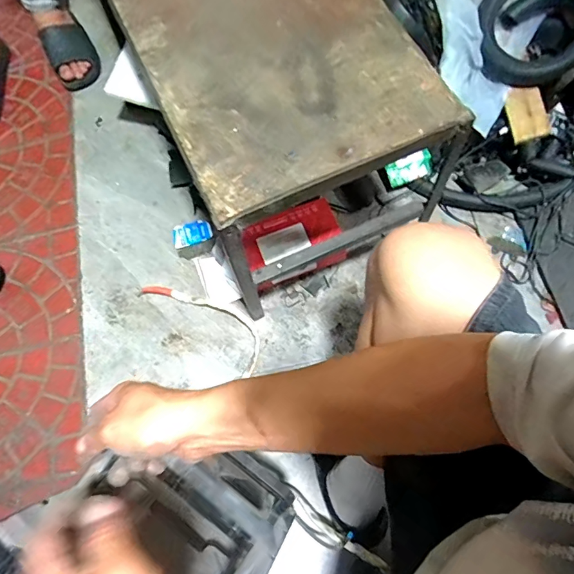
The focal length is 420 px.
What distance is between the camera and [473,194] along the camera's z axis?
897 millimetres

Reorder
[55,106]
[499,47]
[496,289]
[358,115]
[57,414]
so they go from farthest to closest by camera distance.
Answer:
[55,106] → [499,47] → [57,414] → [358,115] → [496,289]

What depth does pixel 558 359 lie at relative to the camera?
0.858 feet

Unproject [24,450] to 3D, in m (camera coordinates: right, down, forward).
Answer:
(-0.468, 0.296, 0.762)

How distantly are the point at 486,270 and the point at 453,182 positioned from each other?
2.009ft

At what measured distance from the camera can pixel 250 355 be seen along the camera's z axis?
794mm

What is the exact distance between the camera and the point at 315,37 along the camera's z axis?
58.6 centimetres

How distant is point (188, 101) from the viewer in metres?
0.558

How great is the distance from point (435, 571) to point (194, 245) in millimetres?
701

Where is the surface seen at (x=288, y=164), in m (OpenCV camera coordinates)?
(0.004, -0.145, 0.514)

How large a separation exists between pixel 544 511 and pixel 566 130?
94.4 centimetres

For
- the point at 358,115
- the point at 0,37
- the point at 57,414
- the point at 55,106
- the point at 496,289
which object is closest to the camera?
the point at 496,289

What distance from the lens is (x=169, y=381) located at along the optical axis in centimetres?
78.2

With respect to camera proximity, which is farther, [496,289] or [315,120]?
[315,120]

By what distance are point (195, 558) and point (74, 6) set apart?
1.385m

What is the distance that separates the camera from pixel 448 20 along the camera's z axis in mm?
866

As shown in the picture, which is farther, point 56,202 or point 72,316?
point 56,202

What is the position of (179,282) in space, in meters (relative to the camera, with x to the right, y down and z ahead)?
(-0.216, -0.006, 0.865)

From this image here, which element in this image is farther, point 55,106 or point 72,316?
point 55,106

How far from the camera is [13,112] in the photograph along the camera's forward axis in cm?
107.3

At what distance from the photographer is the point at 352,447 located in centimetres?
33.5

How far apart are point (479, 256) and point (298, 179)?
0.225 metres

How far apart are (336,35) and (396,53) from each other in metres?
0.086
